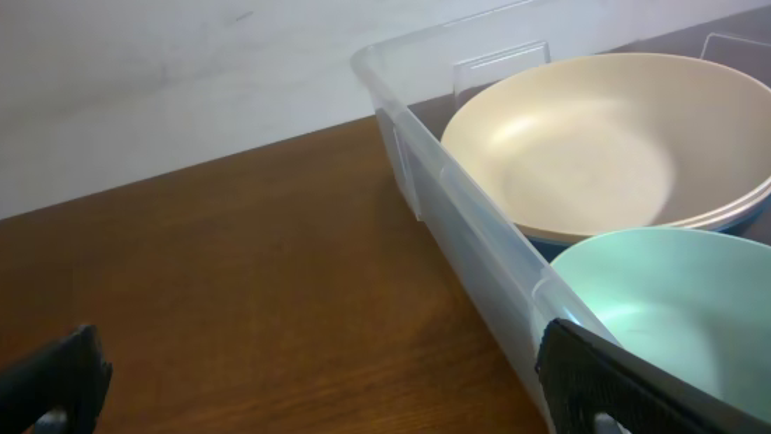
In the pointing direction, the distance still to close between the jaws and the container seen at (466, 219) is 9.2 cm.
The lateral move that lines the hand up with the container seen at (466, 219) is 5.8 cm to the right.
